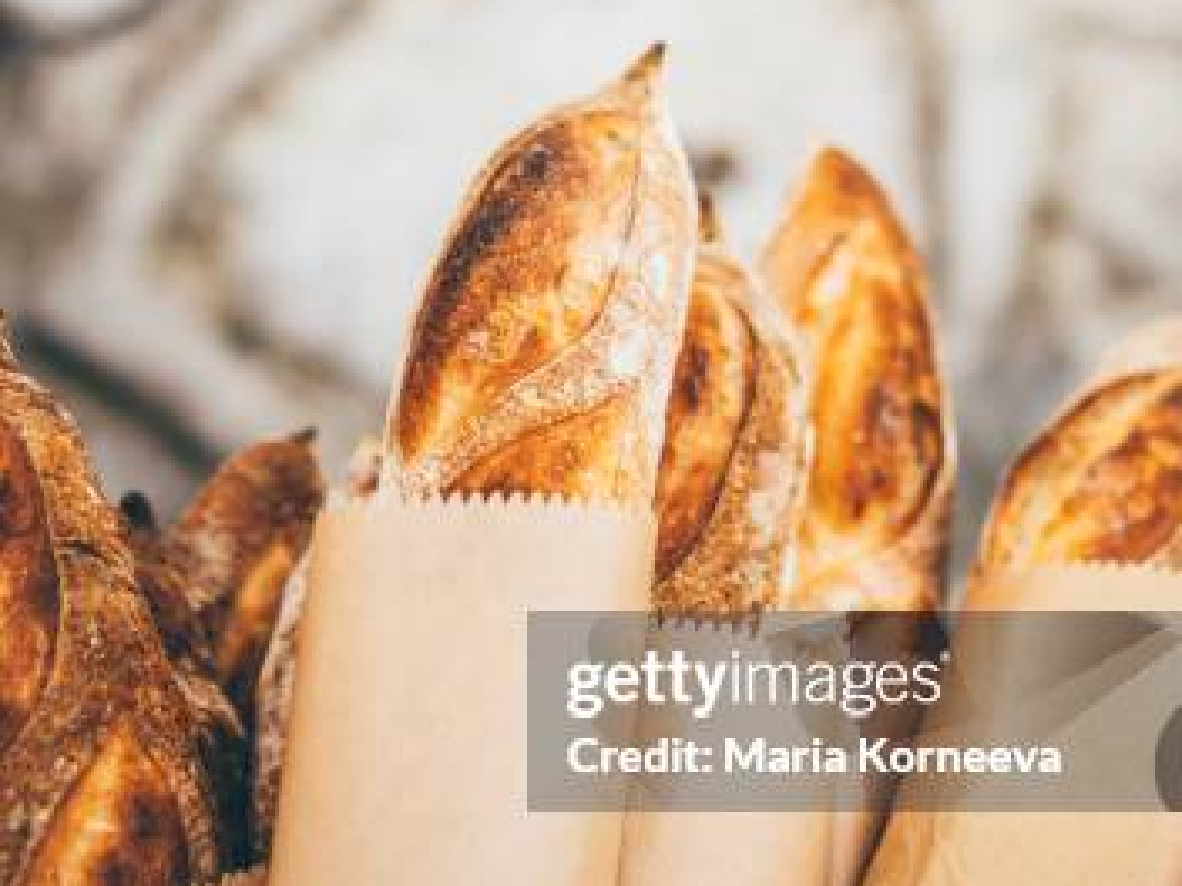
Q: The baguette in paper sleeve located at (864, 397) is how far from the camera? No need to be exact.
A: Approx. 59 centimeters.
